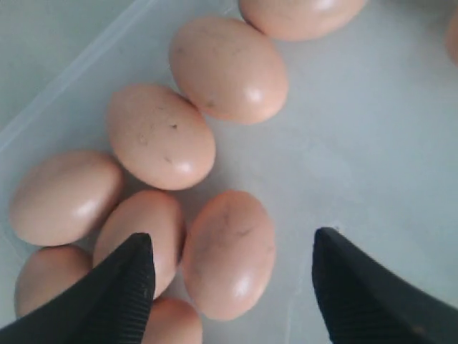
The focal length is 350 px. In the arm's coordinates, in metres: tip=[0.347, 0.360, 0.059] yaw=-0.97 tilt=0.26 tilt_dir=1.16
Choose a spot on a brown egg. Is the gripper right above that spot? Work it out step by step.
Brown egg: at (227, 67)
Where the gripper would land: (242, 222)
Offset right in the image ≈ -0.007 m
Offset up in the image ≈ 0.067 m
Image right, in the arm's axes = (cos(yaw), sin(yaw)) = (cos(-0.97), sin(-0.97)) = (0.565, -0.825)
Image up, in the arm's axes = (-sin(yaw), cos(yaw)) = (0.825, 0.565)
Move = offset right × image right + offset up × image up = -0.007 × (0.565, -0.825) + 0.067 × (0.825, 0.565) = (0.051, 0.044) m
New position = tip + move = (0.347, 0.360) + (0.051, 0.044) = (0.398, 0.404) m
Length of the move = √(0.051² + 0.044²) = 0.067 m
Lined up (within 0.02 m)? 0.067 ≥ 0.02, so no
